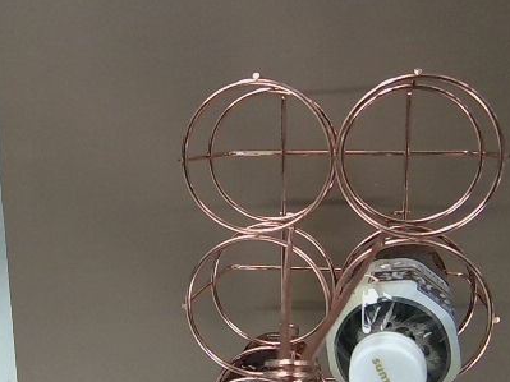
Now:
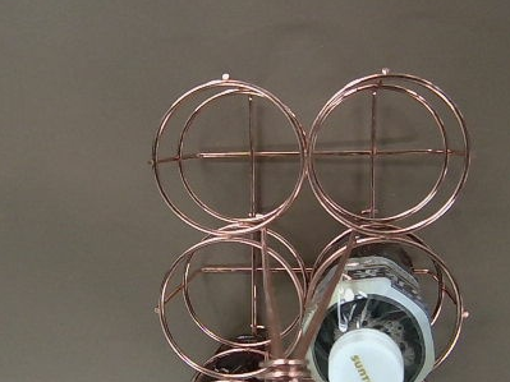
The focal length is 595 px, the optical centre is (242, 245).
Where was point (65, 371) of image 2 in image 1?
[82, 332]
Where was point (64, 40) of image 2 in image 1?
[91, 38]
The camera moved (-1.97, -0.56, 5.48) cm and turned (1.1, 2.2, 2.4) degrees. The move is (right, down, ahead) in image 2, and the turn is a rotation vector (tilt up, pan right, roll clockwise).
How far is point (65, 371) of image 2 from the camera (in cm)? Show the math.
Same point in image 1: (82, 332)
Lens distortion: small
With the camera's turn undone = (82, 332) rotated by (-1.1, -2.2, -2.4) degrees = (61, 352)
Parallax in y = 352 − 371 = -19 px
Pixels from centre = 352 − 245 = 107 px
Depth = (focal length × move down − pixels from centre × move ahead) ÷ parallax = (595 × (-0.56) − 107 × 5.48) ÷ (-19) = (-333.2 − 586.36) ÷ (-19) = -919.56 ÷ (-19) = 48.4 cm
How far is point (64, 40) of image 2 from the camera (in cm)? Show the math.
Same point in image 1: (91, 38)
Lens distortion: small
With the camera's turn undone = (91, 38) rotated by (-1.1, -2.2, -2.4) degrees = (59, 56)
Parallax in y = 56 − 40 = 16 px
Pixels from centre = 56 − 245 = -189 px
Depth = (focal length × move down − pixels from centre × move ahead) ÷ parallax = (595 × (-0.56) − (-189) × 5.48) ÷ 16 = (-333.2 − (-1035.72)) ÷ 16 = 702.52 ÷ 16 = 43.9 cm
